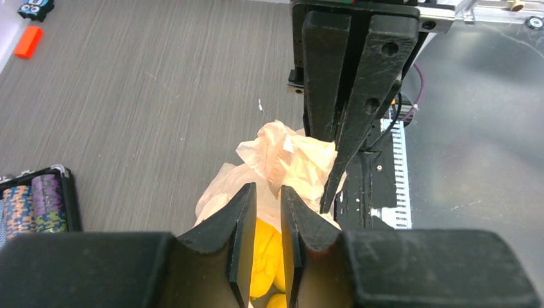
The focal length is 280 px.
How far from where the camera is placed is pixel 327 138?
0.557 feet

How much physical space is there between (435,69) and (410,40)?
556 millimetres

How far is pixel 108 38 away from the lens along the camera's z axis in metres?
0.612

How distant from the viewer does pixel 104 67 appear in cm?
58.4

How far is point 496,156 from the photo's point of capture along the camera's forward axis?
20.16 inches

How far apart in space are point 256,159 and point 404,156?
43.6 cm

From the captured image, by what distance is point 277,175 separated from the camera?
15.4 cm

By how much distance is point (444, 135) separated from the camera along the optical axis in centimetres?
52.8

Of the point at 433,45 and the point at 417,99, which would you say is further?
the point at 433,45

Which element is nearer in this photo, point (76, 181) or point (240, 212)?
point (240, 212)

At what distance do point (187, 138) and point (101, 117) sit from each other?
0.181m

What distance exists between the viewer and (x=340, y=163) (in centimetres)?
17.5

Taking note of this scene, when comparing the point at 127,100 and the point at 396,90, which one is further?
the point at 127,100

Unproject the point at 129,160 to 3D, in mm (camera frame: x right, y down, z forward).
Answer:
(-263, 9, 508)

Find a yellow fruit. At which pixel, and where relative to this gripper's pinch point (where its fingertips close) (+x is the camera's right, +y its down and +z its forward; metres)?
(267, 257), offset (-0.003, 0.120, 0.225)

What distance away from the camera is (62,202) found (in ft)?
1.481

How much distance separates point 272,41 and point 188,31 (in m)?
0.190

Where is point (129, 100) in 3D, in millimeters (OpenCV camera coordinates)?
(-287, -110, 554)
